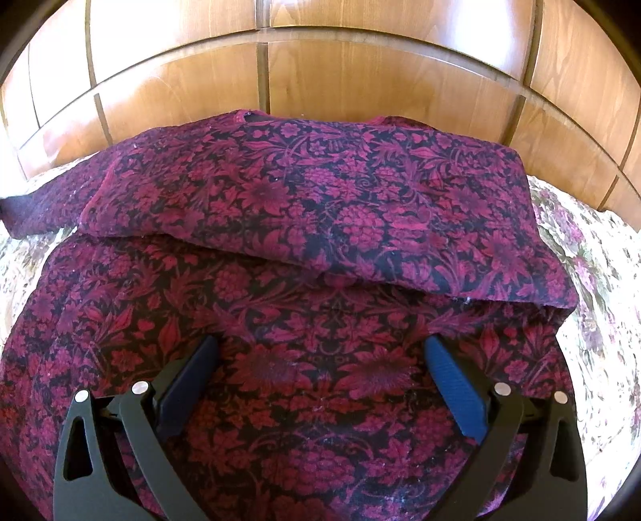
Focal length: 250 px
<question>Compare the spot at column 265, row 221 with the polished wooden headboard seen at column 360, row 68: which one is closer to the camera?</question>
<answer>The spot at column 265, row 221</answer>
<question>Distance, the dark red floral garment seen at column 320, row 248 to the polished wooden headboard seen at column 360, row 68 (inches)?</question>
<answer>11.9 inches</answer>
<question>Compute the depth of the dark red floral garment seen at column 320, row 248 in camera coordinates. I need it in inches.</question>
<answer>4.6 inches</answer>
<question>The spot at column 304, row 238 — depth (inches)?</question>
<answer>4.8 inches</answer>
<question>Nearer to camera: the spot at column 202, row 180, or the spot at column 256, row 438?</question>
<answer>The spot at column 256, row 438</answer>
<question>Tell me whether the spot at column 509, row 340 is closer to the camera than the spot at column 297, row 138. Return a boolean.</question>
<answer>True</answer>
